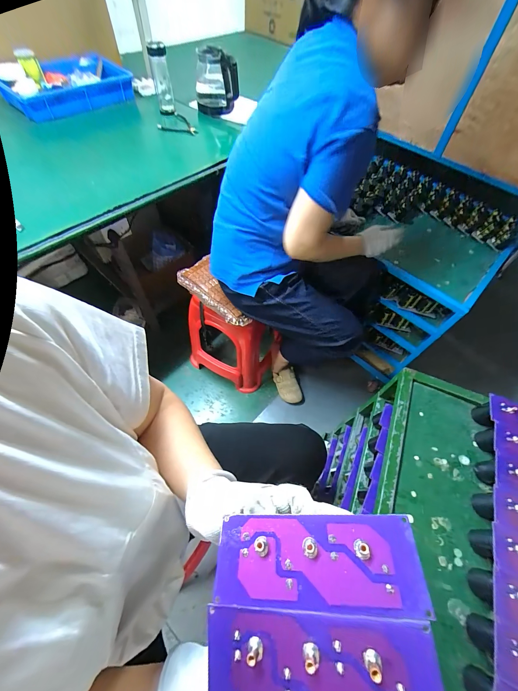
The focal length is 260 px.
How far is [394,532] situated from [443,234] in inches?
46.49

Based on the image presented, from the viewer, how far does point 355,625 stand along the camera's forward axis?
149 millimetres

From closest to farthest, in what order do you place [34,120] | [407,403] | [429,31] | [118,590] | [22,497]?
[22,497]
[118,590]
[407,403]
[429,31]
[34,120]

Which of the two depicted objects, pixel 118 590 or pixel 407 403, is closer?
pixel 118 590

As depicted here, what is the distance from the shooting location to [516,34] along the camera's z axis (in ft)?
2.683

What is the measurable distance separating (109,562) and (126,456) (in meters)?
0.079

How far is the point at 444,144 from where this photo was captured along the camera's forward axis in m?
1.094

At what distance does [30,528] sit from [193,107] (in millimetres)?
1583

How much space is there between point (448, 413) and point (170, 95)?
1.514 metres

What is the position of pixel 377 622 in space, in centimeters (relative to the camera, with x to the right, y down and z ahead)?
(7.1, 16.6, 14.8)

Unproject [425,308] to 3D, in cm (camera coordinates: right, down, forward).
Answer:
(58.3, -12.3, 93.0)

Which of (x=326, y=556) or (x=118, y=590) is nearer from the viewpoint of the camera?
(x=326, y=556)

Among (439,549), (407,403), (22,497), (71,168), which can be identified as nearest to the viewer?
(22,497)

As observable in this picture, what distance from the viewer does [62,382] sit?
0.197 meters

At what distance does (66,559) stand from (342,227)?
3.444 feet

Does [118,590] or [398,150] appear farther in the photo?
[398,150]

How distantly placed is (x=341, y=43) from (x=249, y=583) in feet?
2.944

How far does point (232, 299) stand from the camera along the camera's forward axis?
0.846m

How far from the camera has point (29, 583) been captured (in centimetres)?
17.0

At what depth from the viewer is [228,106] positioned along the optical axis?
3.983 feet

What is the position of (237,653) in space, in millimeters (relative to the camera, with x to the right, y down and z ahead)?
(-14, 199, 158)

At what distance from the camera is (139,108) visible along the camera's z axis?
1.282 m

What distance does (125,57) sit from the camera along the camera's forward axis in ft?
4.917
